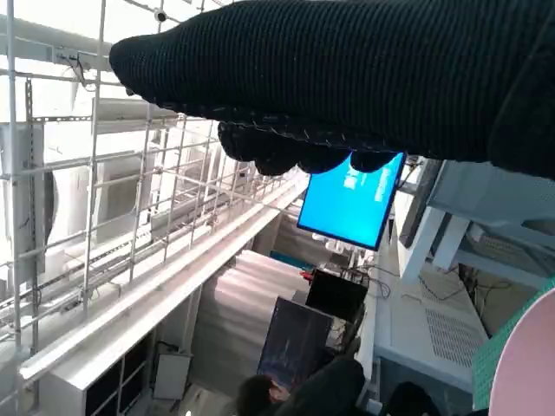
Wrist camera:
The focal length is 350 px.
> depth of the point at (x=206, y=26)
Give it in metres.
Approximately 0.067 m
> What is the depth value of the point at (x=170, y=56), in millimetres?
Approximately 70 mm
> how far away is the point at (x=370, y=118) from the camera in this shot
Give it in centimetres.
Approximately 6.1 cm
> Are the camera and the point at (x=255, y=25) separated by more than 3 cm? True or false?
True
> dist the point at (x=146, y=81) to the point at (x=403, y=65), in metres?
Approximately 0.051 m
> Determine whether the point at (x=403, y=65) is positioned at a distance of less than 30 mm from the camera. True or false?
False
